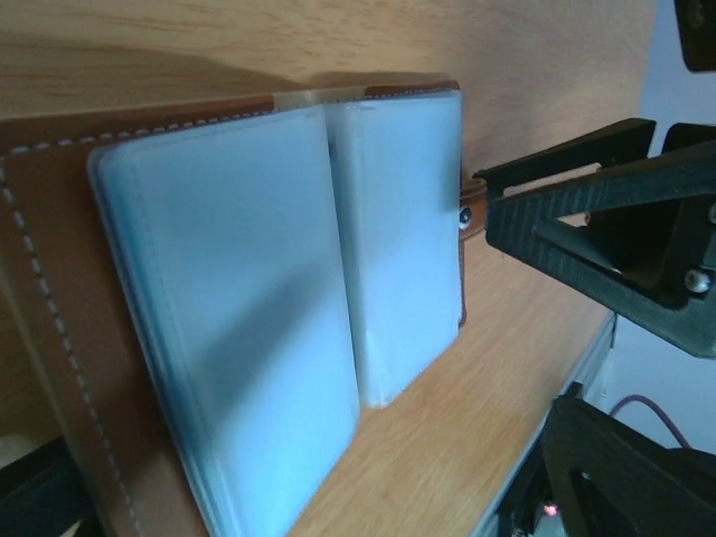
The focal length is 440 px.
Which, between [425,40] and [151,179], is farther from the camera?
[425,40]

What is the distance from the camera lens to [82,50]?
0.244 ft

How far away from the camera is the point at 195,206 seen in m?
0.081

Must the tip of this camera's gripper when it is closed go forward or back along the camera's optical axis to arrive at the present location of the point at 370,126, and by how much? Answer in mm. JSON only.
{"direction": "forward", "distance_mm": 20}

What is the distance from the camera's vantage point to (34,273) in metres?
0.072

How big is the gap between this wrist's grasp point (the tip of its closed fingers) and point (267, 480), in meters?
0.027

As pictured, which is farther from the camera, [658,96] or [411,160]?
[658,96]

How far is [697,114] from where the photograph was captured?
48.3 centimetres

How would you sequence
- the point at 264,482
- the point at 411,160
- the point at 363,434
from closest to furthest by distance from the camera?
the point at 264,482
the point at 411,160
the point at 363,434

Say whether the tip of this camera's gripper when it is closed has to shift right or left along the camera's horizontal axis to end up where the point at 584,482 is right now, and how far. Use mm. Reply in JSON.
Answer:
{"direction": "right", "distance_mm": 42}

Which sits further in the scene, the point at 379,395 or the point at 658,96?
the point at 658,96

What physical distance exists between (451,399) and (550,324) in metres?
0.171

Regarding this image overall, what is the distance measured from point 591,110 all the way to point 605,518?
1.090 ft

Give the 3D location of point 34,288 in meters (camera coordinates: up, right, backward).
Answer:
(-0.004, -0.053, -0.072)

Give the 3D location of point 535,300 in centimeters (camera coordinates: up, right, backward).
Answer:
(-2.5, 12.7, -30.7)

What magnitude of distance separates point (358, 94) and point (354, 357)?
7.8 centimetres

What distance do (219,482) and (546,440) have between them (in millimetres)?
70

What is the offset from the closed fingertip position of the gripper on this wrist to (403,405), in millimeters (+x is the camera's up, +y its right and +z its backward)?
(-25, 20, -89)

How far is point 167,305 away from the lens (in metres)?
0.078

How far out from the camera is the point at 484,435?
274 millimetres

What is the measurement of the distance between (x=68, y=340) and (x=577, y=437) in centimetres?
9.4

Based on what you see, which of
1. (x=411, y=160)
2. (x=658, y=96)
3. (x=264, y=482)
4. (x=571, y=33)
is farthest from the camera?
(x=658, y=96)

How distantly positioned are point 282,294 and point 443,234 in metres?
0.077

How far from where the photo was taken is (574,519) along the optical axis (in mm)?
81

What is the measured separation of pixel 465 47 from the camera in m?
0.173

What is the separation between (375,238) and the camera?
0.125 m

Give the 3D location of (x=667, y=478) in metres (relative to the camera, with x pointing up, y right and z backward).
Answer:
(-0.030, 0.043, -0.060)
